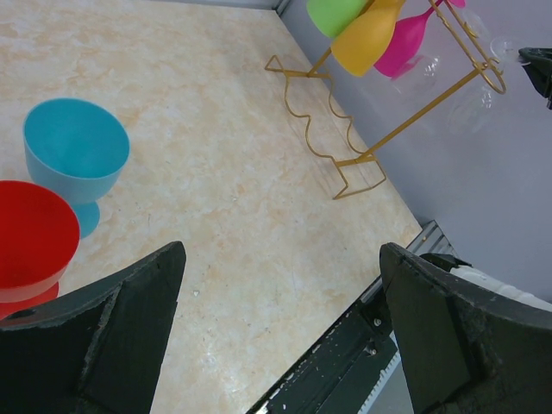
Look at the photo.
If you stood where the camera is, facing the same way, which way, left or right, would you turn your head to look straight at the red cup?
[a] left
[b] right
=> [a]
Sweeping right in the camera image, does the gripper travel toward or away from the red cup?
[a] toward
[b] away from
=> [b]
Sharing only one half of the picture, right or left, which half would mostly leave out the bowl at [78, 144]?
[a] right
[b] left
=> [a]
